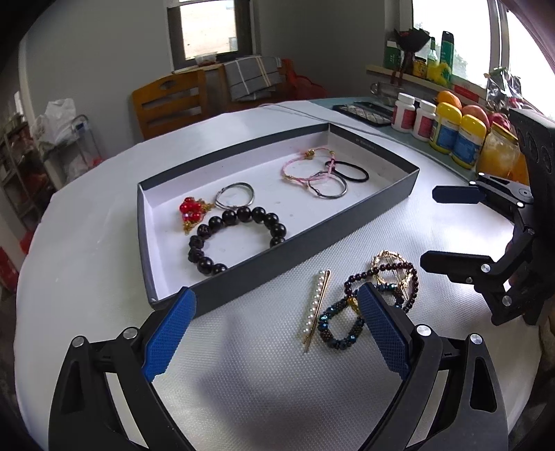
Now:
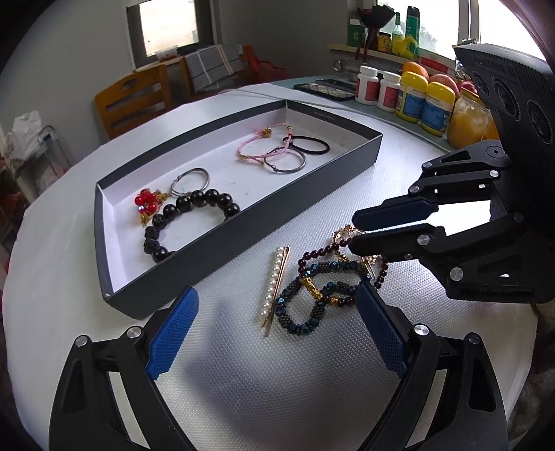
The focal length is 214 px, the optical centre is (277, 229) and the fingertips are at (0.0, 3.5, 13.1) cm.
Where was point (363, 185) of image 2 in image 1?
[398, 216]
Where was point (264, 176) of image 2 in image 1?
[308, 199]
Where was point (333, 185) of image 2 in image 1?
[373, 215]
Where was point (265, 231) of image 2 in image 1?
[308, 254]
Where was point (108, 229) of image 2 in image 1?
[149, 231]
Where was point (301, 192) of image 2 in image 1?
[346, 220]
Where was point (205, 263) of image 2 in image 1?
[253, 279]
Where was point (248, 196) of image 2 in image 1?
[293, 217]
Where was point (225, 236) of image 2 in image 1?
[277, 256]
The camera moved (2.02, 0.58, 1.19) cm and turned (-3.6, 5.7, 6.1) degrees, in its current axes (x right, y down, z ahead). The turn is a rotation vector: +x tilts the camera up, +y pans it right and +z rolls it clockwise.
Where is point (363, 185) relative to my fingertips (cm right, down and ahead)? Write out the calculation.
Same point in image 1: (398, 216)
Lens distortion: too large to triangulate
Estimated depth ~ 20.8 cm
Right of the camera ~ 9.0 cm
Down from the camera ~ -4.6 cm
From the fingertips = (right, down, depth) - fingertips = (9.0, -4.6, 20.8) - (0.0, 3.5, 13.1) = (9.0, -8.1, 7.7) cm
Between the fingers? no
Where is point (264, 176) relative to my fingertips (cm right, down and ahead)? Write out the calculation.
Same point in image 1: (308, 199)
Lens distortion: small
Corrected for the turn = (308, 199) rotated by (3.6, -5.7, -6.1) degrees = (283, 183)
Disparity in x = 283 - 264 = 19 px
Pixels from centre = 283 - 277 = 6 px
Depth = (focal length * move right - pixels from centre * move ahead) / disparity = (214 * 2.02 - 6 * 1.19) / 19 = (432.28 - 7.14) / 19 = 425.14 / 19 = 22.4 cm
Right of the camera ~ -1.4 cm
Down from the camera ~ -5.7 cm
From the fingertips = (right, down, depth) - fingertips = (-1.4, -5.7, 22.4) - (0.0, 3.5, 13.1) = (-1.4, -9.2, 9.3) cm
Between the fingers? no
